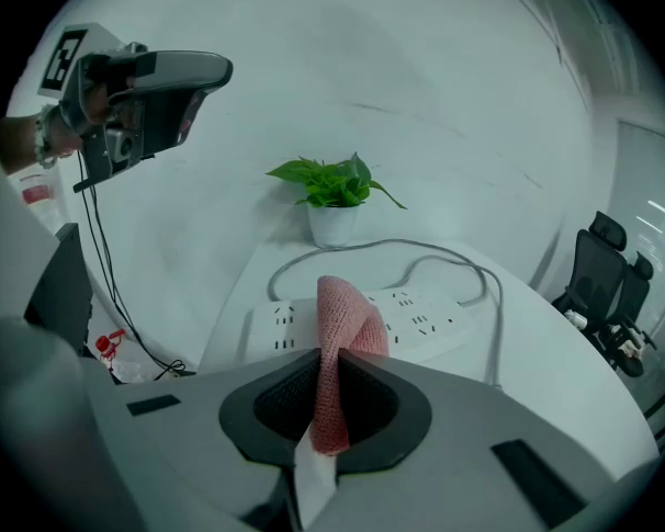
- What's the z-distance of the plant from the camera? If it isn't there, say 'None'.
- ~0.266 m
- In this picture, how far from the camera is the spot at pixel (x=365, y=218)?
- ~0.401 m
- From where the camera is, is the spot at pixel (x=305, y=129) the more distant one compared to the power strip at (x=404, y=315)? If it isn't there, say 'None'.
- Yep
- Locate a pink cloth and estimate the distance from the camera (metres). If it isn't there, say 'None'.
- (x=339, y=342), 0.100 m
